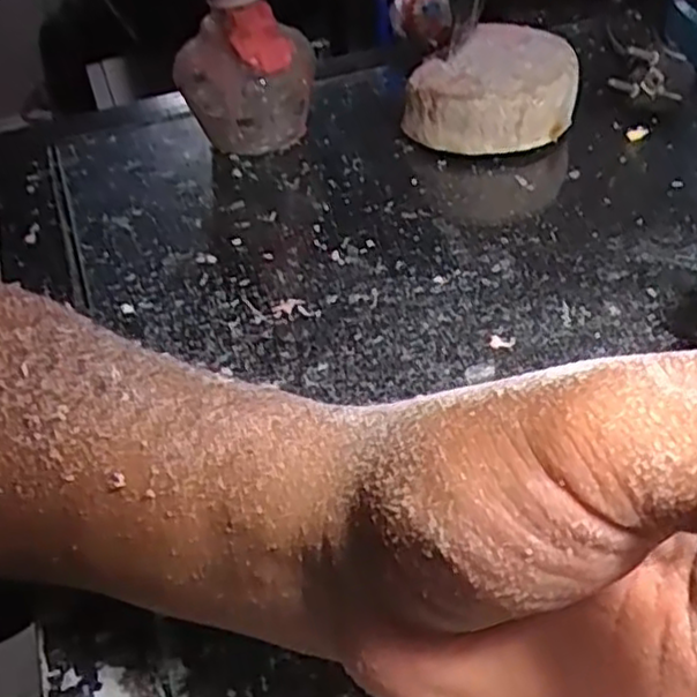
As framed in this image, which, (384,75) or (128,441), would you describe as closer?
(128,441)

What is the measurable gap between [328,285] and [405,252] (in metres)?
0.04

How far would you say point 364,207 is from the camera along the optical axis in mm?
394

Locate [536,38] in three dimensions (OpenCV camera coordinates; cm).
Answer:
(10.0, -16.6, 42.0)

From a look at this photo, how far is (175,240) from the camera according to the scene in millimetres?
388

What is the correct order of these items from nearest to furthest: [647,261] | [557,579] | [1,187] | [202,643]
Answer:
[557,579] < [202,643] < [647,261] < [1,187]

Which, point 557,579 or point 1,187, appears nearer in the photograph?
point 557,579

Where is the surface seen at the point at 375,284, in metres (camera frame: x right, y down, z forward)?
(0.012, -0.028, 0.350)

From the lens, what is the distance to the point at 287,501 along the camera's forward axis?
164mm

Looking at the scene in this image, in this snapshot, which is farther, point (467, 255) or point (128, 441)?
point (467, 255)

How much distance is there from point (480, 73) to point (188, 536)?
297 mm

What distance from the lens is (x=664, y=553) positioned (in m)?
0.16

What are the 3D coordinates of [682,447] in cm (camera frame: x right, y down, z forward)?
(4.8, 1.4, 11.4)

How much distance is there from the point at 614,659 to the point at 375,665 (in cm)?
4.7

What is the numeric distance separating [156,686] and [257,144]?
0.943 feet

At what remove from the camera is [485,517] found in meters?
0.13

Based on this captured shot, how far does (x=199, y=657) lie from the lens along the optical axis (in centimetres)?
23.9

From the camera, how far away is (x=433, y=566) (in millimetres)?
137

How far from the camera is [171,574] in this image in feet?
0.62

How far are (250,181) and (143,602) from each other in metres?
0.26

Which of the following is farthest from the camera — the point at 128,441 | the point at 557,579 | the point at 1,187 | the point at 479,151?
the point at 1,187

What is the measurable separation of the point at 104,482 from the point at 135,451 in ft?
0.04

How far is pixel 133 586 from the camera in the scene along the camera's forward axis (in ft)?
0.68
